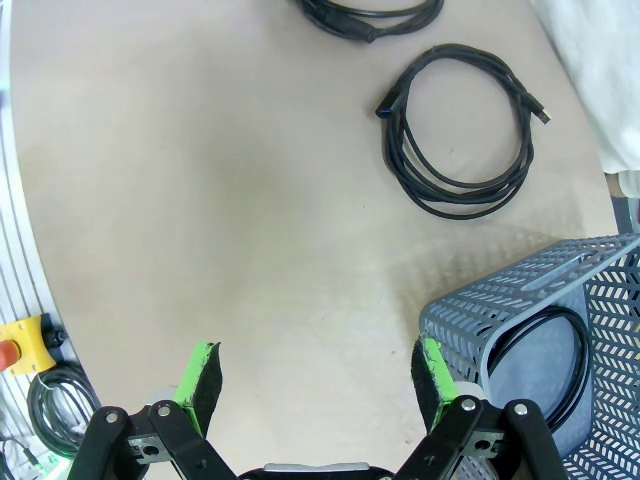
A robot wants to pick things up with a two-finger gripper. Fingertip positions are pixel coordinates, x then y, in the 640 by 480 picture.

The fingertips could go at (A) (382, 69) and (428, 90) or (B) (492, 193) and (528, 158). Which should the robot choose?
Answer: A

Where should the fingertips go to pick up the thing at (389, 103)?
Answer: [[489, 165], [512, 210]]

